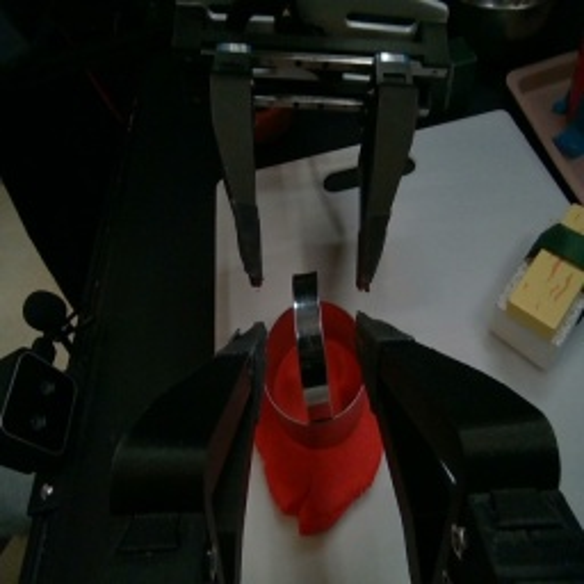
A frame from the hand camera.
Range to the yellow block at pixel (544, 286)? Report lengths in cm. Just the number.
20.0
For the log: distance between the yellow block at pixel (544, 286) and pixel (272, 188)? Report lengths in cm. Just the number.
21.9
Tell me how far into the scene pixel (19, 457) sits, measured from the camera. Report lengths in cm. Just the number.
20.5
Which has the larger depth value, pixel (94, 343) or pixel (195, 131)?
pixel (195, 131)
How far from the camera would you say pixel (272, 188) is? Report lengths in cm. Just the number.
33.2
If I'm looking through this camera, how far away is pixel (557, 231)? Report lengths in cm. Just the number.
21.6
